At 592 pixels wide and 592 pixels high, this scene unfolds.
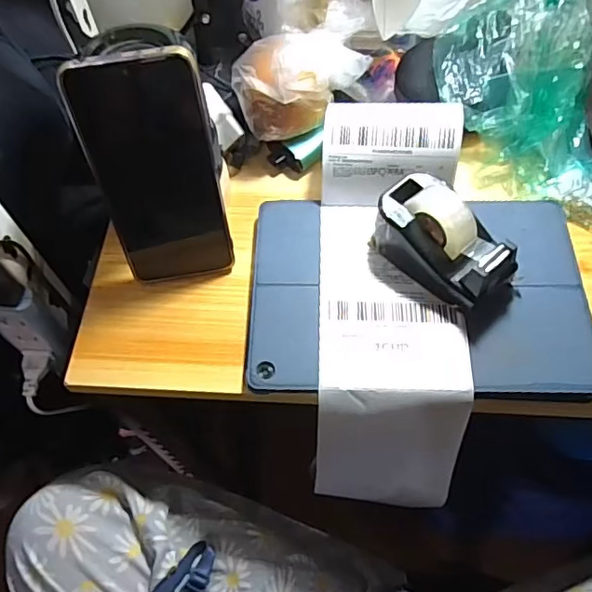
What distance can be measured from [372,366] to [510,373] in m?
0.092

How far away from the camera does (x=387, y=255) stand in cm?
40.1

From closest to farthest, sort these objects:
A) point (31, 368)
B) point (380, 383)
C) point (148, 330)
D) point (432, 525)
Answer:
point (380, 383) → point (148, 330) → point (31, 368) → point (432, 525)

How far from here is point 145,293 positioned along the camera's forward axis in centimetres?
40.9

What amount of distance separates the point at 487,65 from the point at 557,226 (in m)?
0.147

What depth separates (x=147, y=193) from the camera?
814 mm

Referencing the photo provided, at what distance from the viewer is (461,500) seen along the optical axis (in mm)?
832

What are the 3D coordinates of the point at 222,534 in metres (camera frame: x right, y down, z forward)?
(-0.060, 0.193, 0.431)

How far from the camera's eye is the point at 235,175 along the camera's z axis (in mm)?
463

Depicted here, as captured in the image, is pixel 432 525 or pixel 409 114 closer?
pixel 409 114

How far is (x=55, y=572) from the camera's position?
1.261 ft

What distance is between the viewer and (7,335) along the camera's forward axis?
421 millimetres

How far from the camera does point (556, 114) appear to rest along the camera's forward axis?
432 mm

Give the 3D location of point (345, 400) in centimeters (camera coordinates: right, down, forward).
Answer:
(3.3, 7.0, 35.5)

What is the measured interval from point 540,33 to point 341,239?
226 mm

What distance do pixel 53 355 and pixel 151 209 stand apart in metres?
0.423

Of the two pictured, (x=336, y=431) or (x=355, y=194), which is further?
(x=355, y=194)

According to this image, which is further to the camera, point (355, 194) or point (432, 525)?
point (432, 525)

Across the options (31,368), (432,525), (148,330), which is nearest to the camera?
(148,330)

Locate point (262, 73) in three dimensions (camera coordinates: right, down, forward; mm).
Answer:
(-26, -170, 407)

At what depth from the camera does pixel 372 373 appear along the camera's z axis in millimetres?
359

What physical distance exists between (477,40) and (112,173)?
1.731ft

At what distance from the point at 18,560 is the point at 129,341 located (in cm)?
18.1
